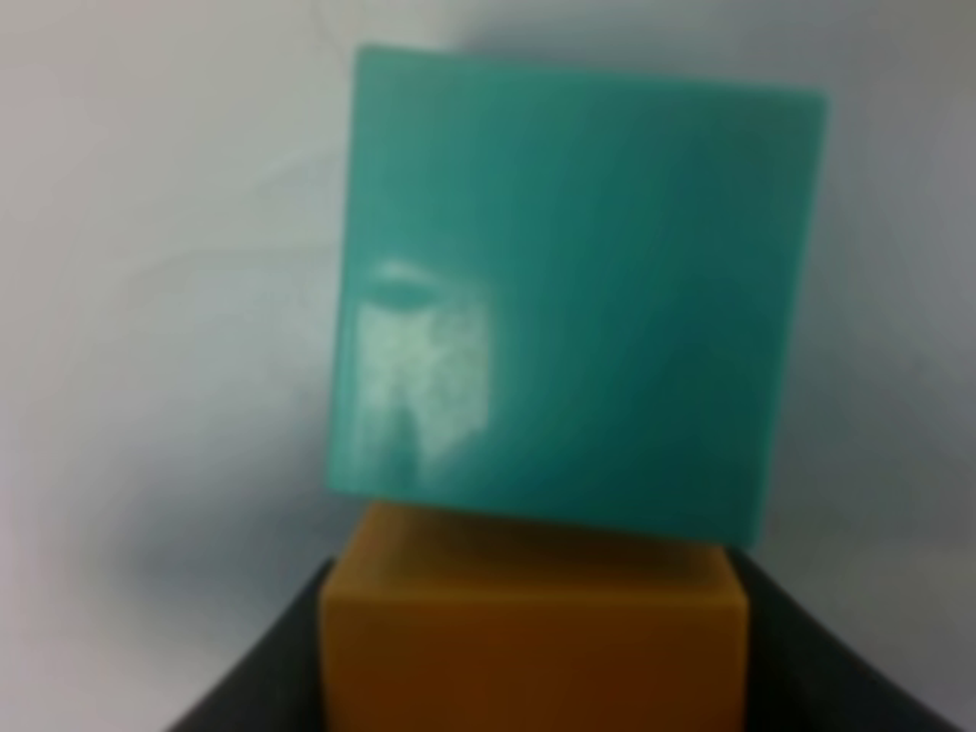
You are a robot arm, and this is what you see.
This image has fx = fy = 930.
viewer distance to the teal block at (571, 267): 8 cm
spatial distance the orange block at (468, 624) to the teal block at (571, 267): 4 cm
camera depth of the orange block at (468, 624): 9 cm
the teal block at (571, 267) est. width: 4 cm
